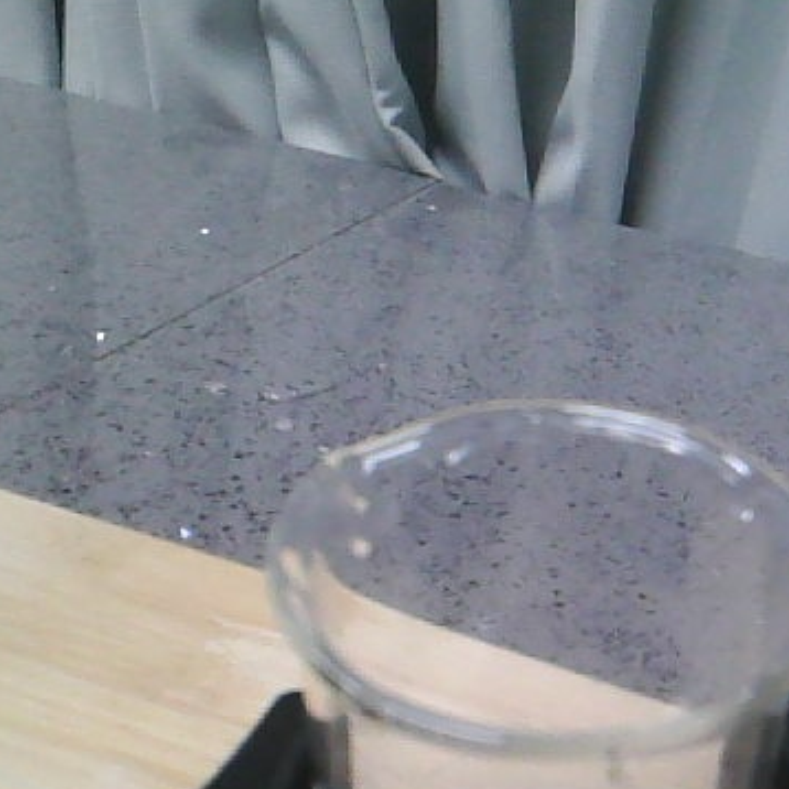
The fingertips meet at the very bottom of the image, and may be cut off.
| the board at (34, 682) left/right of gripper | Left |
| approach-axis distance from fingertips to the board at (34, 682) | 0.037 m |
